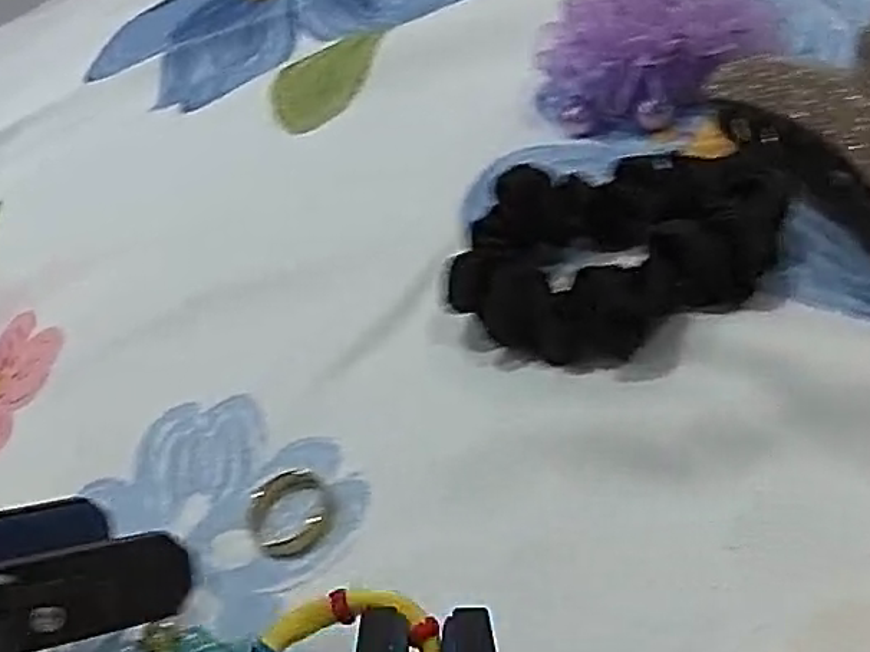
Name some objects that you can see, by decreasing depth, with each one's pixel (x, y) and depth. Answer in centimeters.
gold ring: [272, 491]; 23.3 cm
black scrunchie: [708, 231]; 19.2 cm

